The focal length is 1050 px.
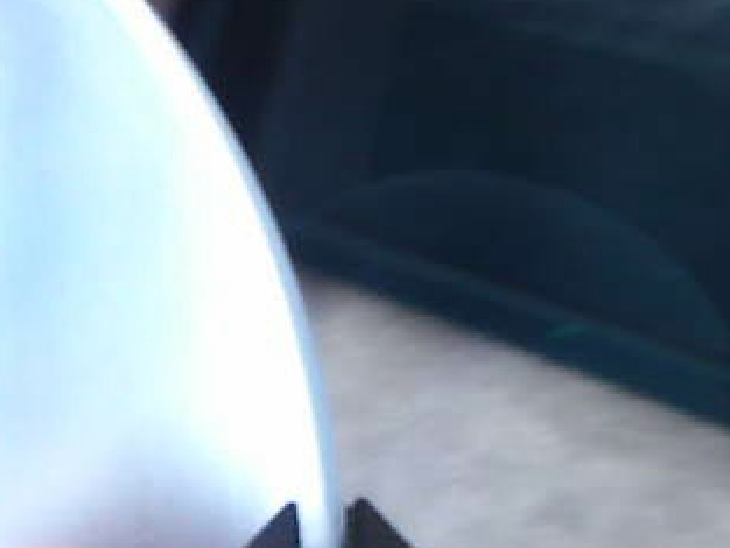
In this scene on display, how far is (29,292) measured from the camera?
0.544 feet

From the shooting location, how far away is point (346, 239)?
24.7 centimetres

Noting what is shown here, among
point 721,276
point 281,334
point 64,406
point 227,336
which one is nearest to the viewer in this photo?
point 281,334

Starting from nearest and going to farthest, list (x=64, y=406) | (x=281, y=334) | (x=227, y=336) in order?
(x=281, y=334) < (x=227, y=336) < (x=64, y=406)

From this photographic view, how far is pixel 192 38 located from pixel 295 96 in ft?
0.123

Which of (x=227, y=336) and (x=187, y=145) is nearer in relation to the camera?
(x=187, y=145)

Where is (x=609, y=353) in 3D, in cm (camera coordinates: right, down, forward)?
(4.9, 1.6, 21.4)

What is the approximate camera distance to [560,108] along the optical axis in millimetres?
225

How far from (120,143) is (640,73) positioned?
0.116 metres

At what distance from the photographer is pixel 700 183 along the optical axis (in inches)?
8.25

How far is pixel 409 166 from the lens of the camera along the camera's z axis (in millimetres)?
241

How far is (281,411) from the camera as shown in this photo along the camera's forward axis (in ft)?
0.364

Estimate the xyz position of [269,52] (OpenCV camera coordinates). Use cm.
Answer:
(-2.4, -5.6, 26.4)

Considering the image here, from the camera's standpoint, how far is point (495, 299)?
227 mm

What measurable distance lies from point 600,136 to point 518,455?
69 mm

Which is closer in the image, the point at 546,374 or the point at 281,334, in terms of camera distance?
the point at 281,334

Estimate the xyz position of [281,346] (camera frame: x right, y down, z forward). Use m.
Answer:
(-0.009, 0.008, 0.111)

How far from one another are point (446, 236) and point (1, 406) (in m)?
0.105

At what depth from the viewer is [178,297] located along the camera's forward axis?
0.479ft

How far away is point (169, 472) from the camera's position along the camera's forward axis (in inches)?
5.88

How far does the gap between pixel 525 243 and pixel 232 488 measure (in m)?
0.106

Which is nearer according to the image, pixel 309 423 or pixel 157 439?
pixel 309 423

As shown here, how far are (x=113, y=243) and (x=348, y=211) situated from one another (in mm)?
101
